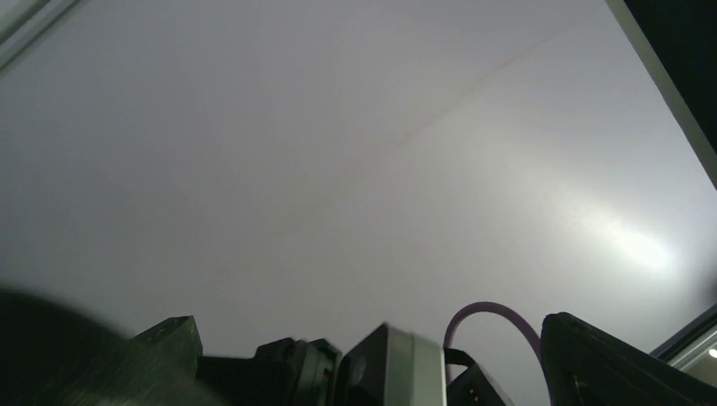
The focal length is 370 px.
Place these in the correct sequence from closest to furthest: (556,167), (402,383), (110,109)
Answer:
(402,383) < (110,109) < (556,167)

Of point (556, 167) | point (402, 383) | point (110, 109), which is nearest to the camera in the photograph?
point (402, 383)

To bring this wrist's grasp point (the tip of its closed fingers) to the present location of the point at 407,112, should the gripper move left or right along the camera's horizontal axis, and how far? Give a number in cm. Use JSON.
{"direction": "right", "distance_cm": 6.8}

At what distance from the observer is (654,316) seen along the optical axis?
58.7cm

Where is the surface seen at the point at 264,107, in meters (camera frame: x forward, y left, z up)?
(0.520, 0.136, 0.134)

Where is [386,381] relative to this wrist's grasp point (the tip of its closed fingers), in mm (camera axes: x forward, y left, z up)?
(18, -7, -21)

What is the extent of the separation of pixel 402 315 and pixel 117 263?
17.36 inches

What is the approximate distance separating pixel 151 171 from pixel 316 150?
0.24 metres

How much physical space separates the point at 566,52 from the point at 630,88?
11.2 cm

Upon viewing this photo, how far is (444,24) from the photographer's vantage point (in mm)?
515

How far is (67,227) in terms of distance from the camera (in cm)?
52.1

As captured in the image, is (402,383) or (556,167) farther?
(556,167)

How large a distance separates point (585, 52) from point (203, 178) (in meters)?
0.58

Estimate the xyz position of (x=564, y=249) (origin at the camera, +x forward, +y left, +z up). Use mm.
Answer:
(572, -322, -75)

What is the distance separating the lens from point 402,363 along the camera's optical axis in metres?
0.12

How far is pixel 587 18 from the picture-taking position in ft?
1.71

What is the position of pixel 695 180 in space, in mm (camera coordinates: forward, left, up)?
(557, -516, 33)

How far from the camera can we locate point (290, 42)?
50.7 centimetres

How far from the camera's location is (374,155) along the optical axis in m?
0.54

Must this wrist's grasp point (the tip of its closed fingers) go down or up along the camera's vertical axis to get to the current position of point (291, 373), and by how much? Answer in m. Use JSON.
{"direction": "down", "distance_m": 0.037}

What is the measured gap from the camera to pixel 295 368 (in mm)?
158

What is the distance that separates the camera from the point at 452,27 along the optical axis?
20.33 inches

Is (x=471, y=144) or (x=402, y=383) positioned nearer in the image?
(x=402, y=383)

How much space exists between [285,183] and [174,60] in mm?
224

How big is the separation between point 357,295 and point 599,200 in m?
0.40

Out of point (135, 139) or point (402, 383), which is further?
point (135, 139)

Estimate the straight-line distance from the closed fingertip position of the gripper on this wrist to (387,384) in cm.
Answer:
2.9
